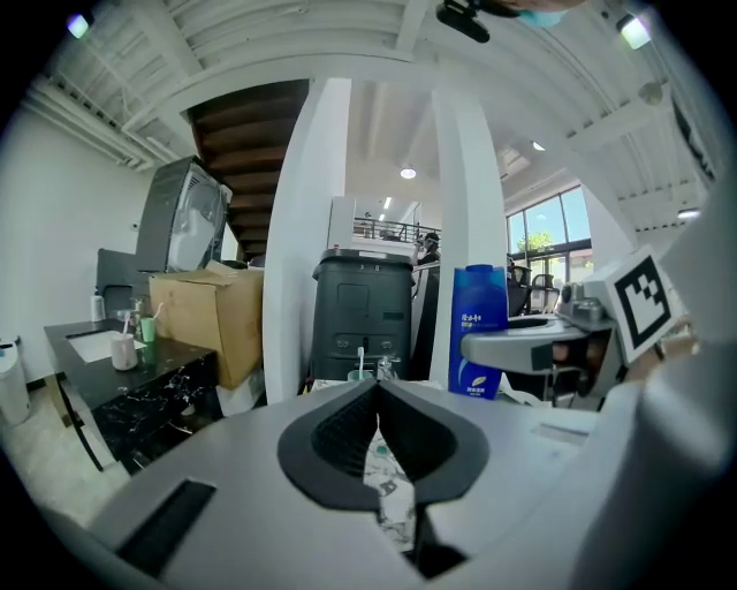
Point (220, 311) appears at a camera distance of 512 millimetres.
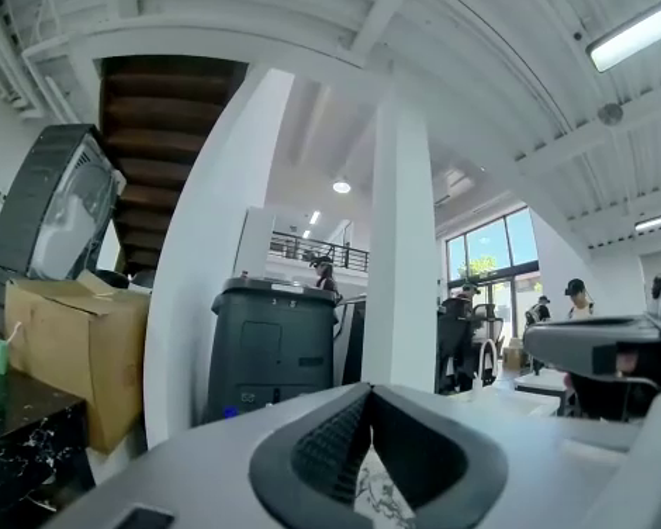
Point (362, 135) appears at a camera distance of 4405 millimetres.
